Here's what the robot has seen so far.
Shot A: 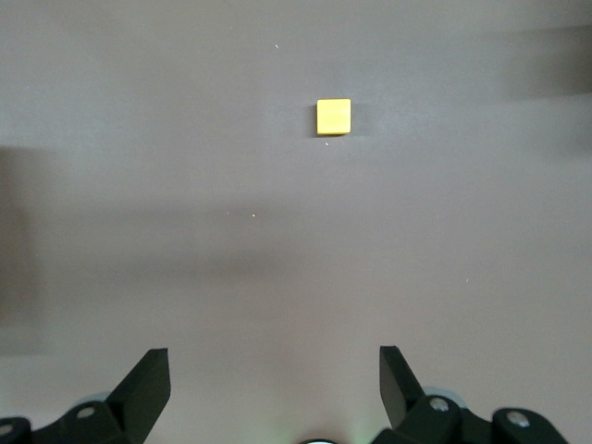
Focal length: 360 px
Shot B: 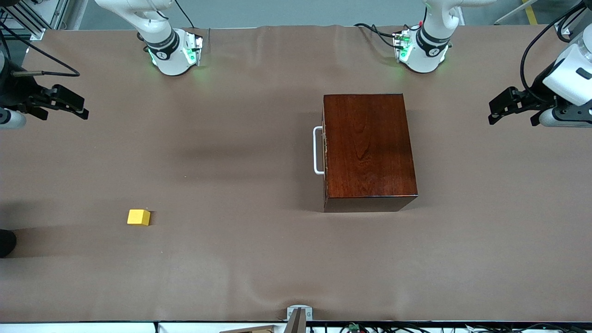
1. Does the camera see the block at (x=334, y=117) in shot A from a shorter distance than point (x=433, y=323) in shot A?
yep
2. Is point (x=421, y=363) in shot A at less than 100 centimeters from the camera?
yep
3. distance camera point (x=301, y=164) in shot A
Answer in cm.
59.7 centimeters
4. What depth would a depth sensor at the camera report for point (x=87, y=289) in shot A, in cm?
65.5 centimeters
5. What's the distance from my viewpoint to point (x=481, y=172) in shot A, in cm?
58.8 centimeters
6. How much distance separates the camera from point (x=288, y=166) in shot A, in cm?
59.9 centimeters
